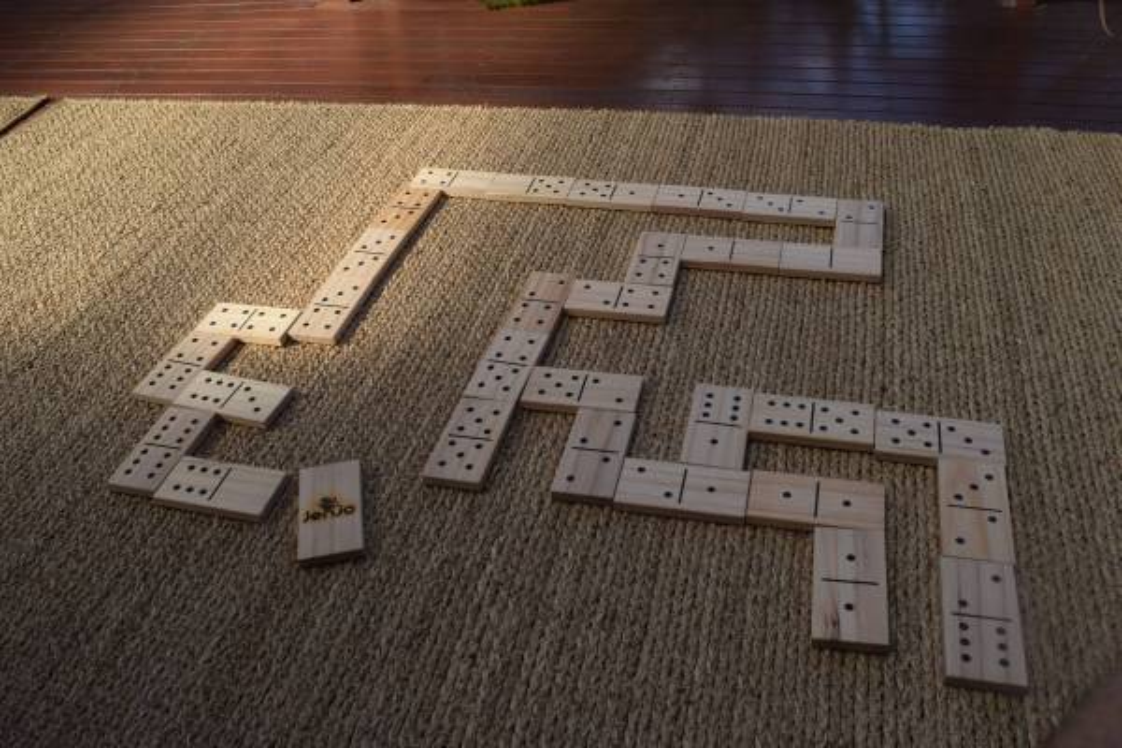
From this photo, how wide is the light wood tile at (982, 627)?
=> The light wood tile at (982, 627) has a width of 0.08 m.
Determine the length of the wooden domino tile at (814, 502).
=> Physically, the wooden domino tile at (814, 502) is about 0.14 m in length.
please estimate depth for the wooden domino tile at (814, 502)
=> Along the camera's viewing axis, the wooden domino tile at (814, 502) is 1.71 m out.
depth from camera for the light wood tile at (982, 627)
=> Looking through the camera, the light wood tile at (982, 627) is about 1.57 m away.
